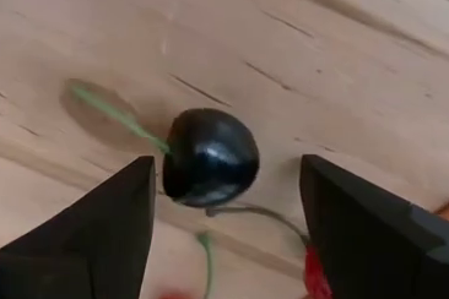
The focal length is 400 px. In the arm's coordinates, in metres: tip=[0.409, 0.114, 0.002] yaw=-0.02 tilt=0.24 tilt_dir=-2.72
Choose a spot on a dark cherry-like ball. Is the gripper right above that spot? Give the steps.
Dark cherry-like ball: at (210, 157)
Spot straight below the gripper: (234, 170)
Offset right in the image ≈ -0.005 m
Offset up in the image ≈ 0.010 m
Image right, in the arm's axes = (cos(yaw), sin(yaw)) = (cos(-0.02), sin(-0.02)) = (1.000, -0.020)
Image up, in the arm's axes = (-sin(yaw), cos(yaw)) = (0.020, 1.000)
Move = offset right · image right + offset up · image up = -0.005 · (1.000, -0.020) + 0.010 · (0.020, 1.000) = (-0.005, 0.010) m
Goal = tip + move = (0.409, 0.114) + (-0.005, 0.010) = (0.404, 0.124) m
Length of the move = √((-0.005)² + 0.010²) = 0.011 m
Lined up (within 0.02 m)? 0.011 < 0.02, so yes
